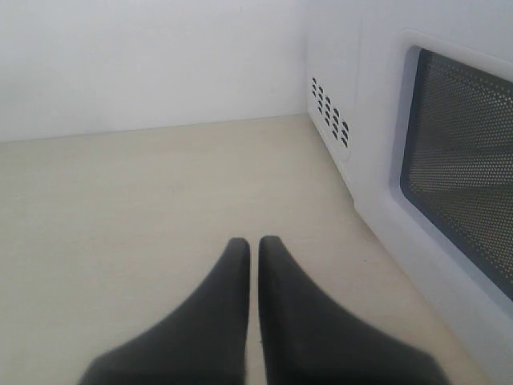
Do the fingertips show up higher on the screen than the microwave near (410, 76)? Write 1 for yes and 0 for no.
0

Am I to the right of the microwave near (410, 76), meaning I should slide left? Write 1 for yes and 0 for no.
0

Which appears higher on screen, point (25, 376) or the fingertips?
the fingertips

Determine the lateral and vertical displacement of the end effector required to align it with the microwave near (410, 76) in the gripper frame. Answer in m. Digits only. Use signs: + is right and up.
(0.116, 0.036)

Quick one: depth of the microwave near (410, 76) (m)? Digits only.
0.299

